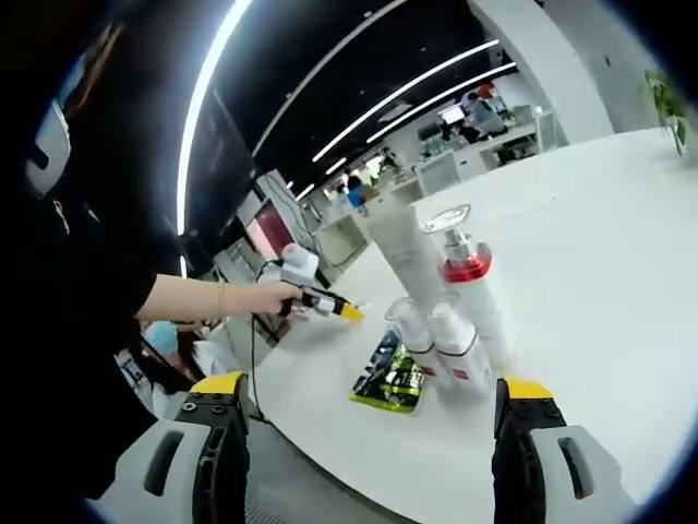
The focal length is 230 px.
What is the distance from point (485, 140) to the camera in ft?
7.587

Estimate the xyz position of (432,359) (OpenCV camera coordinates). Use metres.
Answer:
(0.060, 0.076, 0.184)

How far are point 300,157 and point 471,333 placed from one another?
5.542 meters

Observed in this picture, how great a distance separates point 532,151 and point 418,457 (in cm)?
348.2

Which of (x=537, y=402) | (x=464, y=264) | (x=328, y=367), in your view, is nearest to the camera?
(x=537, y=402)

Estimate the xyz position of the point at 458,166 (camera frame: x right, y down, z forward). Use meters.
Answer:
(0.855, -0.947, 1.786)

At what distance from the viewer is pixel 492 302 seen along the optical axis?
164mm

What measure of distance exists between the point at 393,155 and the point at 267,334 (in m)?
4.909

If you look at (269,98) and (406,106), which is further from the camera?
(406,106)

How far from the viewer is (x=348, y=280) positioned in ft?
2.440

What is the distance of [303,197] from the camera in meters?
5.342

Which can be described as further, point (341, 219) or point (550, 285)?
point (341, 219)

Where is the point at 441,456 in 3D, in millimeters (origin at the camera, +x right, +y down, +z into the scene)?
(72, 170, 153)

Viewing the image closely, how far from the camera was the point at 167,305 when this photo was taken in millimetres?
278

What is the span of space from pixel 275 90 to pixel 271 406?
134.16 inches

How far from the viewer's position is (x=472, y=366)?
0.529 feet

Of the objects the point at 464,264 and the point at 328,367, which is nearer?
the point at 464,264

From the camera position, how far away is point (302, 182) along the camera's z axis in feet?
17.139

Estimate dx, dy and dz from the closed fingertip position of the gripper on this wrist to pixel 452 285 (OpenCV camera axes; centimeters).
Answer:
(6.1, -4.5, 5.0)

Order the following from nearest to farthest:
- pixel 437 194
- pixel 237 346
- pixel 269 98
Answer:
pixel 437 194, pixel 237 346, pixel 269 98

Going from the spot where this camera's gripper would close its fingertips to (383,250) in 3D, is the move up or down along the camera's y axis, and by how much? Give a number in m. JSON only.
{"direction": "up", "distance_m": 0.075}

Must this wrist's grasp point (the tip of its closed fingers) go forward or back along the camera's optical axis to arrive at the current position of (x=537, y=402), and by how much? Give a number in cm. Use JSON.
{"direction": "back", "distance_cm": 6.4}

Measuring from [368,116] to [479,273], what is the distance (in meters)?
5.350

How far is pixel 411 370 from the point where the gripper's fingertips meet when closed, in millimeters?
169

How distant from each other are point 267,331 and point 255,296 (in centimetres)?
147.9

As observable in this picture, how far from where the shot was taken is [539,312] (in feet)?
0.711

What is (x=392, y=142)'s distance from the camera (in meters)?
4.910
